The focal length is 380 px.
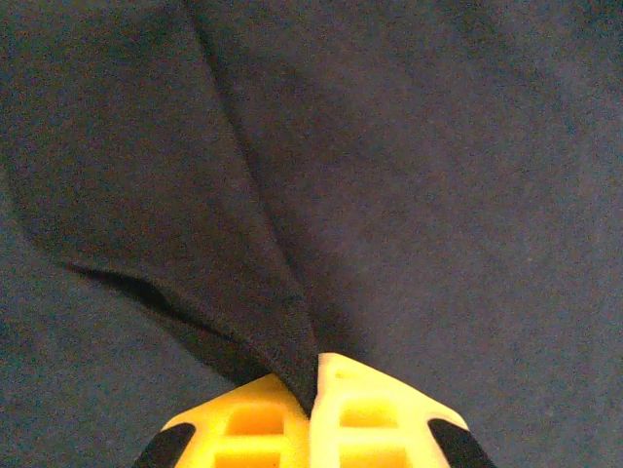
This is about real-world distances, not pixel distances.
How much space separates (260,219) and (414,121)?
66 millimetres

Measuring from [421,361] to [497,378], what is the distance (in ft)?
0.150

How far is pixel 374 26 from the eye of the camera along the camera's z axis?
126 millimetres

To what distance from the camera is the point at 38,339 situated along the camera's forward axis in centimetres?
11.6

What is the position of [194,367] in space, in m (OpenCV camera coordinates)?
(-0.038, 0.044, 0.127)

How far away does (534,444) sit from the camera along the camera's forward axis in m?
0.198

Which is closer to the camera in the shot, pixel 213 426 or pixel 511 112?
pixel 213 426

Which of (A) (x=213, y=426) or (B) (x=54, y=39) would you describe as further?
(B) (x=54, y=39)

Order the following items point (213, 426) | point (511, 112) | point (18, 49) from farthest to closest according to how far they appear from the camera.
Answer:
point (511, 112)
point (18, 49)
point (213, 426)

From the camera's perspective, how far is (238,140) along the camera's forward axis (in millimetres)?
121

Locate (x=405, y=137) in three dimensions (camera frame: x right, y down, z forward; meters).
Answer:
(0.036, -0.035, 0.138)

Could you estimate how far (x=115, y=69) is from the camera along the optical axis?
0.105 metres

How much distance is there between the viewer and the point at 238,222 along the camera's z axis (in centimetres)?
12.2

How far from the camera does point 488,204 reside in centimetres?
15.4

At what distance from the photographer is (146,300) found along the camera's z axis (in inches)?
4.72

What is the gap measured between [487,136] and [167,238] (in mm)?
122
